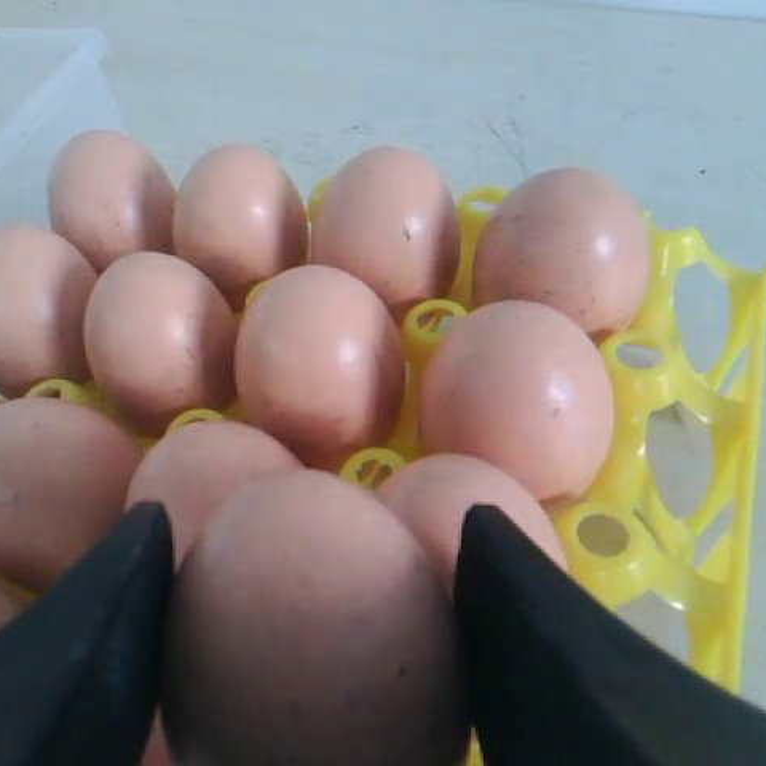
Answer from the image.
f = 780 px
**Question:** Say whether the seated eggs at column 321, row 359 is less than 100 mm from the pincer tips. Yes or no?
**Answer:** yes

